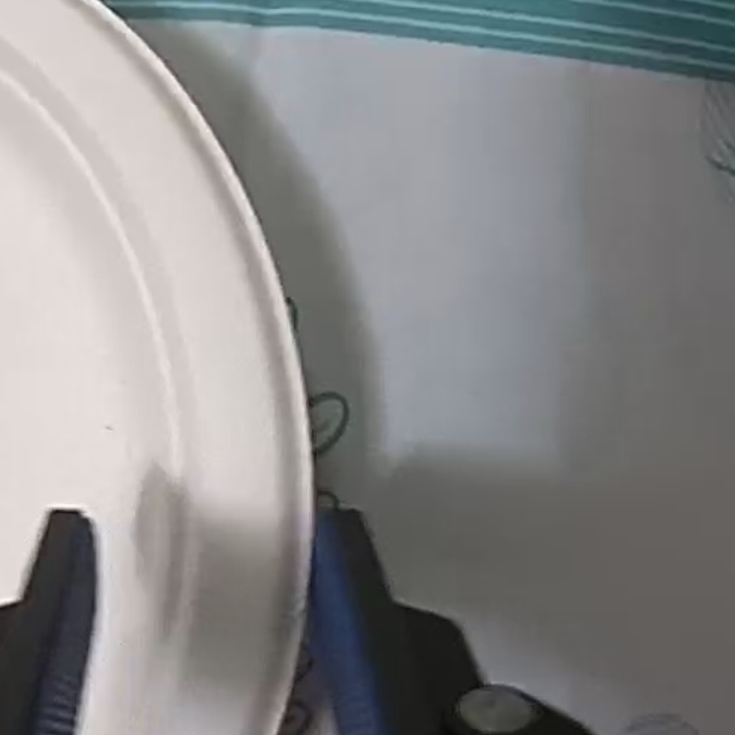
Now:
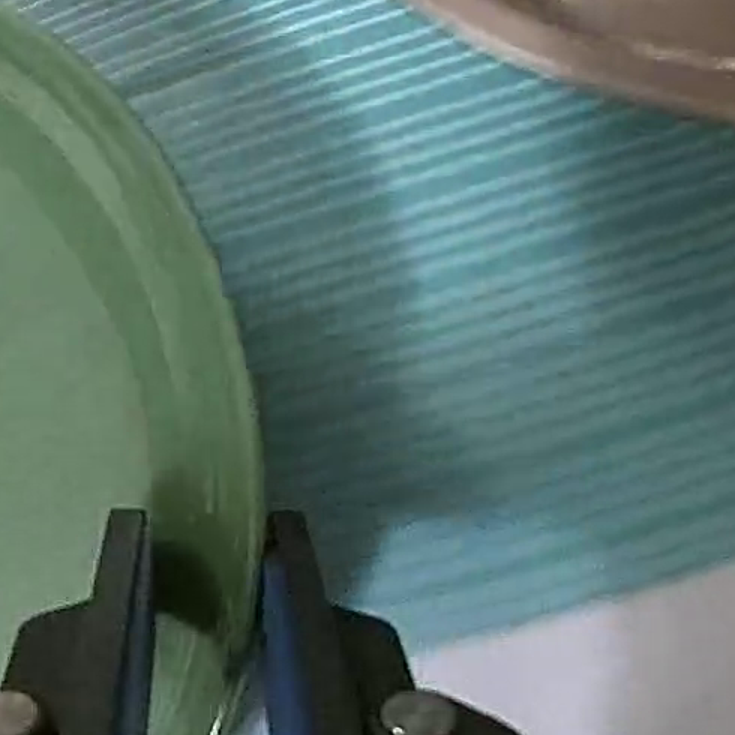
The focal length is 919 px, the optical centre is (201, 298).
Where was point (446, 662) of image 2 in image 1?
out of view
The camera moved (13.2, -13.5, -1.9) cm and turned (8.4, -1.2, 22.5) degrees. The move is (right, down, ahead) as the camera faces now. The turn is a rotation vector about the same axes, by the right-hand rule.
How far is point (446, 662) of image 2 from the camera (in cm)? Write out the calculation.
Same point in image 1: out of view, so can't triangulate
Estimated depth ≈ 13.9 cm
